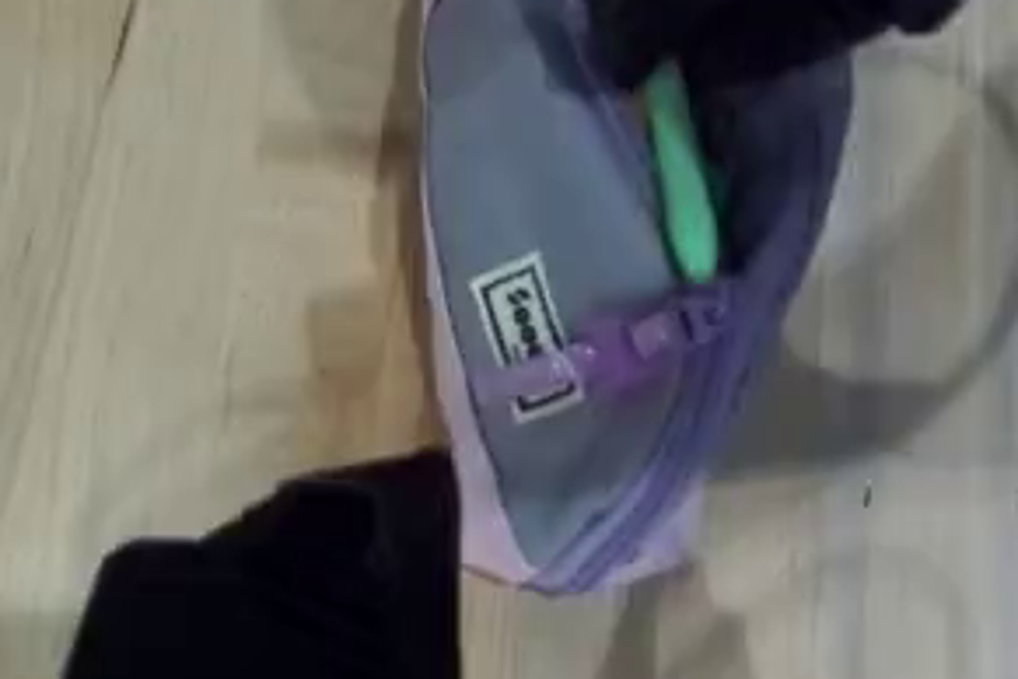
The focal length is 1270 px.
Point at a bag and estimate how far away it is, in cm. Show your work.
Location: (592, 351)
Endpoints: (423, 176), (836, 167)
Size in the image = √((836 − 423)² + (176 − 167)²) = 413 px
Real size ≈ 10.6 cm
Distance = focal length × real size ÷ size in the image = 1270 × 10.6 ÷ 413 = 32.6 cm
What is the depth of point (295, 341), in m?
0.364
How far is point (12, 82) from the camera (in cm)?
36.6
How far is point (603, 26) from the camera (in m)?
0.275
